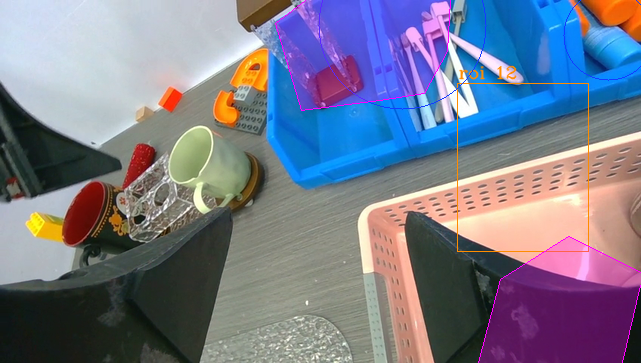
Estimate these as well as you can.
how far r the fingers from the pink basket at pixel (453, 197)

About 20.3 cm from the pink basket at pixel (453, 197).

